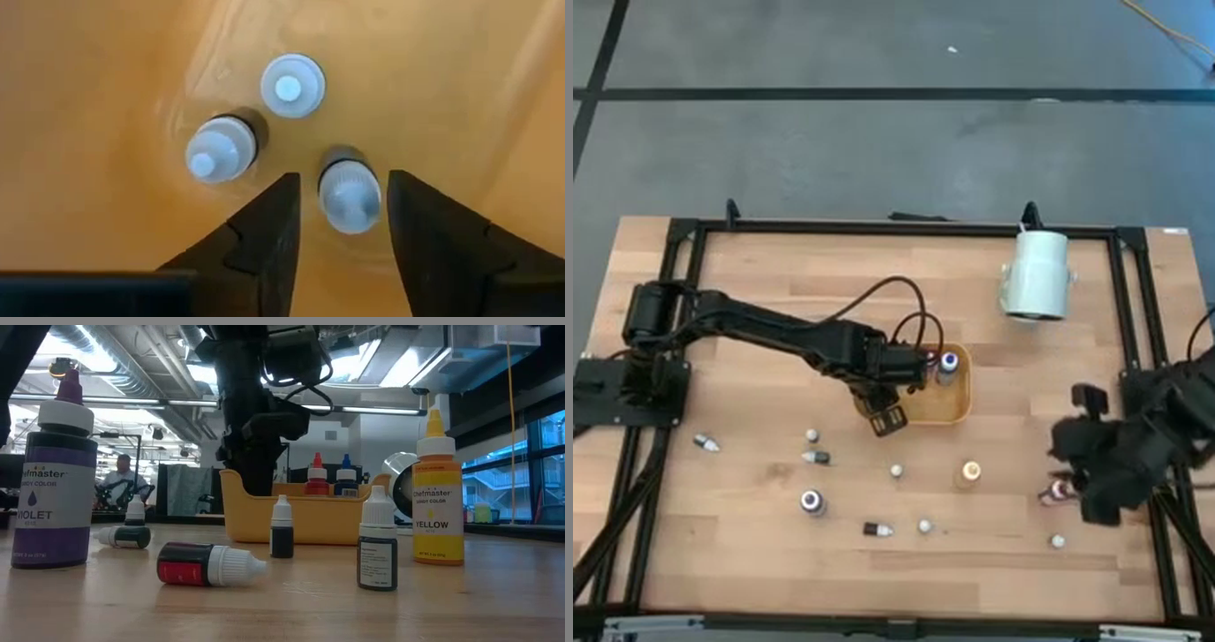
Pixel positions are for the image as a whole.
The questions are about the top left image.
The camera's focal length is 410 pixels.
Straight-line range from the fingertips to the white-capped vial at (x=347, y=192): 0.4cm.
